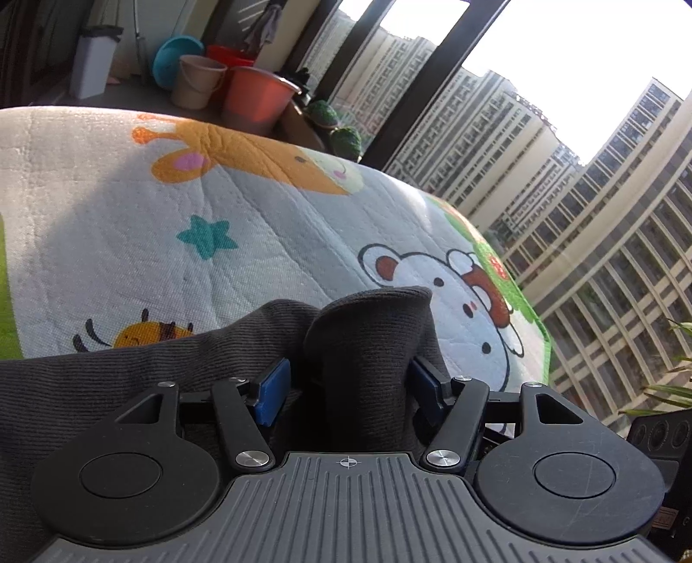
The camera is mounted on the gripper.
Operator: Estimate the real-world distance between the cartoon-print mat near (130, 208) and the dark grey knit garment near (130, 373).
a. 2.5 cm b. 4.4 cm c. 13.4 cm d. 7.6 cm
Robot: c
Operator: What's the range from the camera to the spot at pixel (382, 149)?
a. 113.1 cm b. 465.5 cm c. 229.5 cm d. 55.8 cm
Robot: a
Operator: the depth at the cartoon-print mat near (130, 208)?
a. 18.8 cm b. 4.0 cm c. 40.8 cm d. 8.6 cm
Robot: a
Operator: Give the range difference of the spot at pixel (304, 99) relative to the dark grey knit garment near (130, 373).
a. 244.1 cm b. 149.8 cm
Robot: b
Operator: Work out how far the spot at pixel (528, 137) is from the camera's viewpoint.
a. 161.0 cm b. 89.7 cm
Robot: b
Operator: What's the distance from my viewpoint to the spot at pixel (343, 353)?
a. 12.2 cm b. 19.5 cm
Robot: a
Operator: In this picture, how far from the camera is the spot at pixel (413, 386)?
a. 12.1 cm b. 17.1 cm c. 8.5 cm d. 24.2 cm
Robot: a
